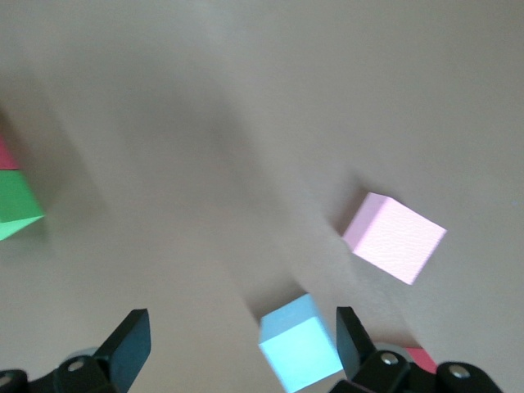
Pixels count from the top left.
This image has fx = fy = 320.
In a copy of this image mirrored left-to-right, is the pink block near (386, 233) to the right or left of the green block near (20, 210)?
left

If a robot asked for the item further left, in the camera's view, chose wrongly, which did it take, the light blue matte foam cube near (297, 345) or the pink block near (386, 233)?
the pink block

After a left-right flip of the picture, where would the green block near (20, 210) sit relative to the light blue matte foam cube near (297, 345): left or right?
right

